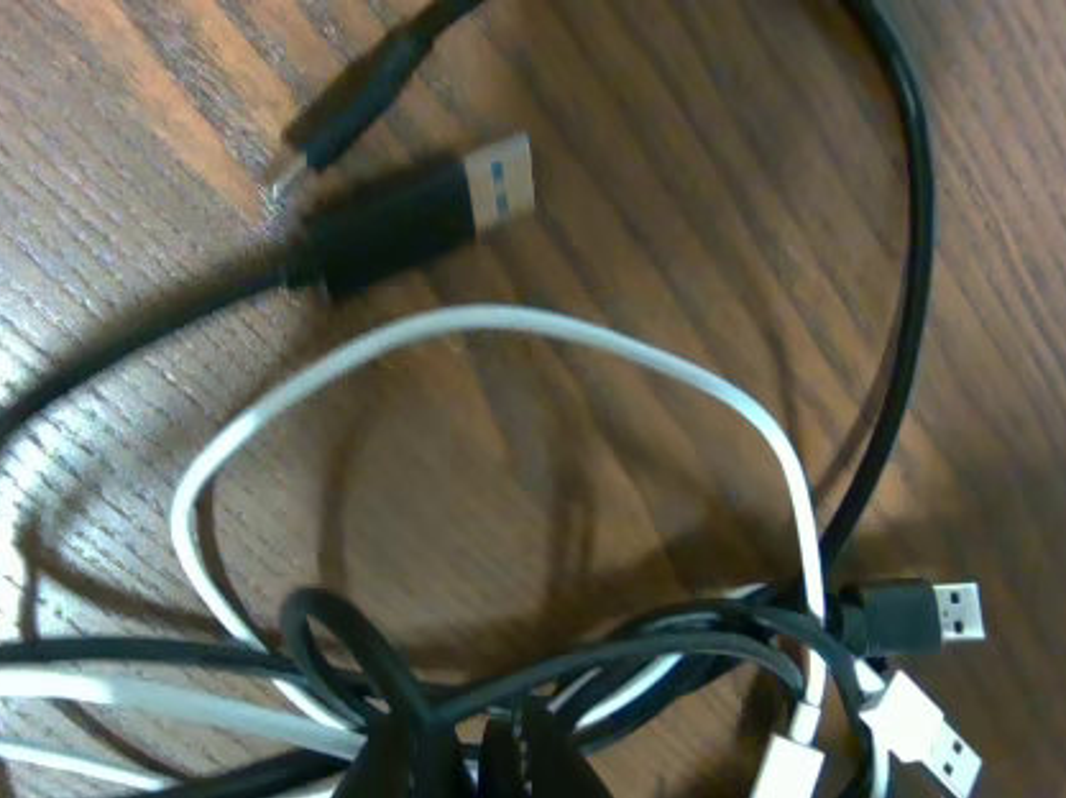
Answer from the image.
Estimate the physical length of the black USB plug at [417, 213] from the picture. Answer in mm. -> The real-world length of the black USB plug at [417, 213] comes to approximately 45 mm.
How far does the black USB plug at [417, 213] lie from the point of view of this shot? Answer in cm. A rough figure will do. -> The estimated depth of the black USB plug at [417, 213] from the camera is 14 cm.
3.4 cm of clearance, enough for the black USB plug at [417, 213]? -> yep
